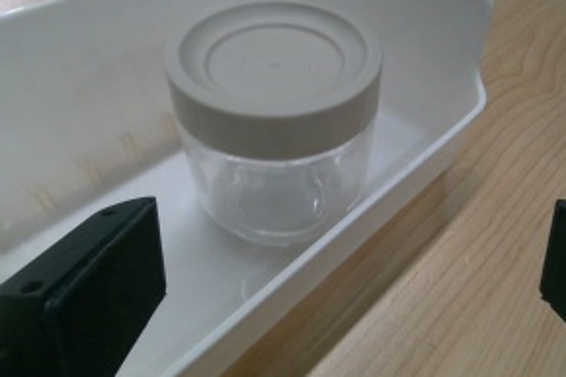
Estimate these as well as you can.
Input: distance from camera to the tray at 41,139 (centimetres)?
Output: Around 19.3 cm.
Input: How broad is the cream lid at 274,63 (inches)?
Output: 2.7 in wide.
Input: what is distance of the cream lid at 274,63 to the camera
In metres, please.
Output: Maybe 0.158 m.
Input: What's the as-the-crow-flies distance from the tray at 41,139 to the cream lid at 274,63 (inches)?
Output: About 4.7 in apart.
